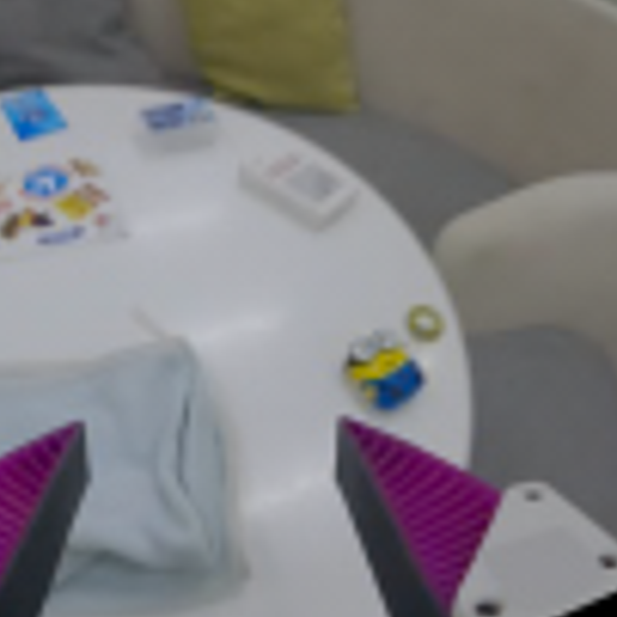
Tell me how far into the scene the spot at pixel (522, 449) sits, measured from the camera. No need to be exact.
68 cm.
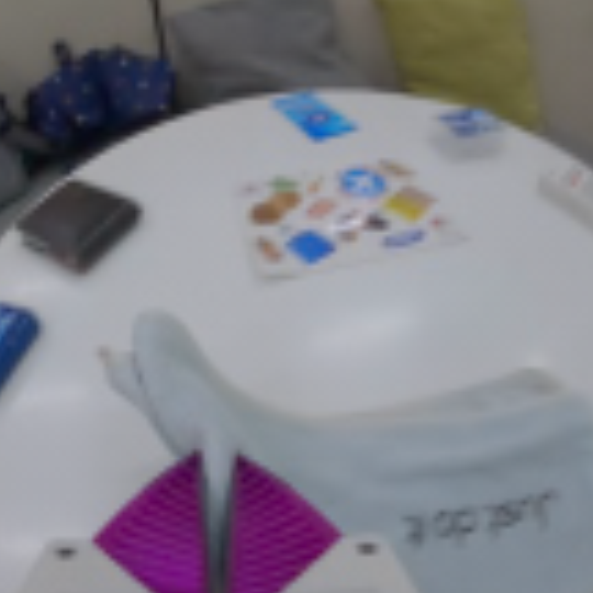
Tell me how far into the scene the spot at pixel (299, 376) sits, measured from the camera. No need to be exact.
36 cm.
